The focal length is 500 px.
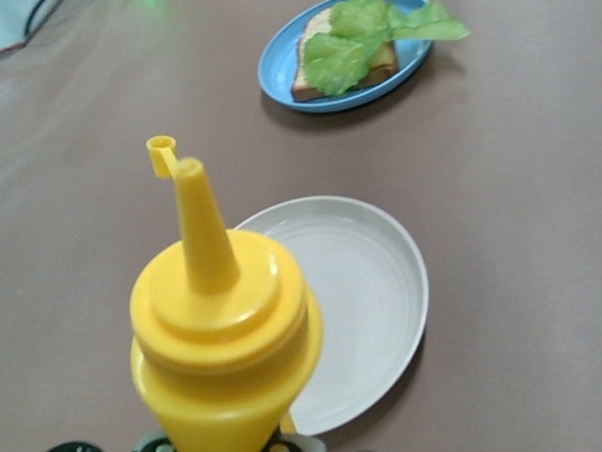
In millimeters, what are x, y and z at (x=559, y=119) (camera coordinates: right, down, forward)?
(215, -88, 425)

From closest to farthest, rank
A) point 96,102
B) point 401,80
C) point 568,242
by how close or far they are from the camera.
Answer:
1. point 568,242
2. point 401,80
3. point 96,102

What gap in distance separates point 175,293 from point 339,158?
0.394 meters

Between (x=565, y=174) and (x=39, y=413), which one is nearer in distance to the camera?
(x=565, y=174)

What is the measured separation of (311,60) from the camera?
54.6 centimetres

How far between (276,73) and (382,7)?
0.136 metres

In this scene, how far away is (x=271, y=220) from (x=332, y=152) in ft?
0.342

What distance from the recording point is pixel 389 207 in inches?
17.02

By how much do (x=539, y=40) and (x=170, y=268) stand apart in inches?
19.37

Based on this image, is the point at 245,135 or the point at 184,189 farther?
the point at 245,135

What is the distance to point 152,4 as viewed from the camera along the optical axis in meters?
0.861

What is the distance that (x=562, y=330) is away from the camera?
0.327 metres

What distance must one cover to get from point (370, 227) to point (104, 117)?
46.7 cm

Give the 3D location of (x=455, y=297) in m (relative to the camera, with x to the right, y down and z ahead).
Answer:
(0.111, 0.051, 0.365)

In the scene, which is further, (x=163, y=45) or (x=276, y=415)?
(x=163, y=45)

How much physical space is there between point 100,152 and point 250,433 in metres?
0.609

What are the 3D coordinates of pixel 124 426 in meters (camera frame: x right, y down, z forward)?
(-0.141, 0.161, 0.392)

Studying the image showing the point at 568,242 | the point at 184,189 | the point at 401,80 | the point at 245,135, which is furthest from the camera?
the point at 245,135

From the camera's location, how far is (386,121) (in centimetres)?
49.5

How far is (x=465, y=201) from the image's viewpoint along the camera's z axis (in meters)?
0.409

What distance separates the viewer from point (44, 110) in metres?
0.769

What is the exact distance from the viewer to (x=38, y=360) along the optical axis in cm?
46.7

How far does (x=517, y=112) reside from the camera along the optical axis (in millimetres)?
445
